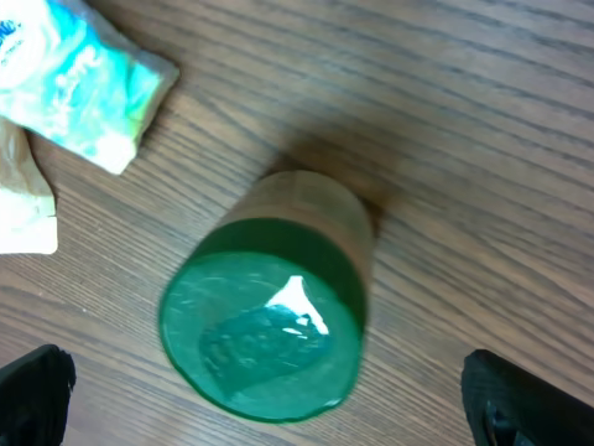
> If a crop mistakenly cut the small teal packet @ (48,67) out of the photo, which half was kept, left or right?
right
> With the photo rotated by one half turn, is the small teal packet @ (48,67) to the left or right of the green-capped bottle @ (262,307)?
right
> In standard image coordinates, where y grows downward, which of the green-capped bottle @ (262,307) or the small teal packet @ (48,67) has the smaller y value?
the small teal packet
